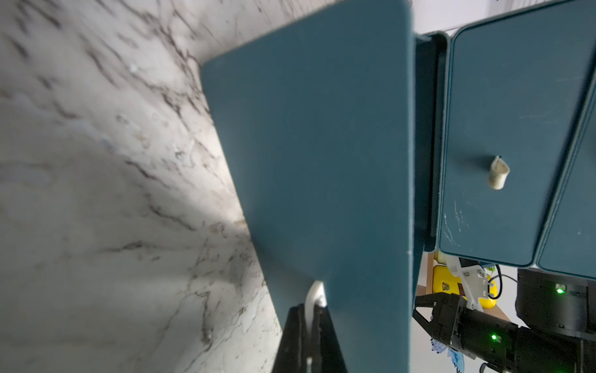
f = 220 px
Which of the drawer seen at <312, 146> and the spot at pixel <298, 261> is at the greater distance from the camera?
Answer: Looks like the spot at pixel <298, 261>.
